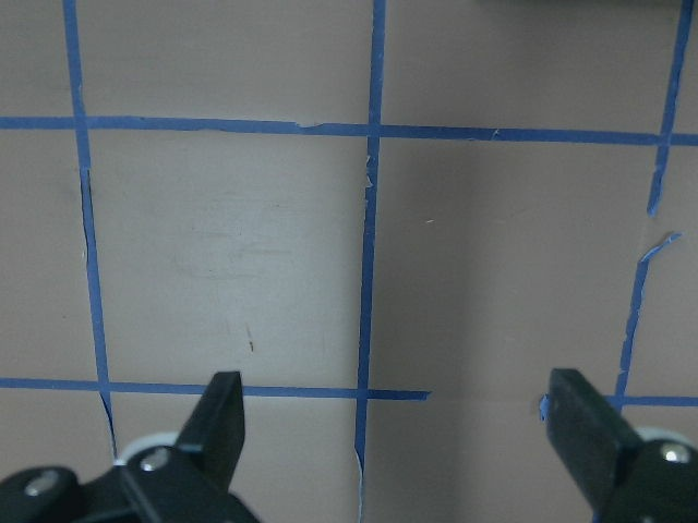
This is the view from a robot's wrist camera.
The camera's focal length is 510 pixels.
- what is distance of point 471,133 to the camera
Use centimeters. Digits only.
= 41.4
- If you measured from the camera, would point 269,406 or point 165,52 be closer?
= point 165,52
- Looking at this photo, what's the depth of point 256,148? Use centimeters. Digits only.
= 41.4
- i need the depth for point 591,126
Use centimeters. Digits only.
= 41.3
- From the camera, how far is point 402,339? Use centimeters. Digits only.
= 45.7
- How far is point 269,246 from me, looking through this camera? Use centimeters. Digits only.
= 43.3
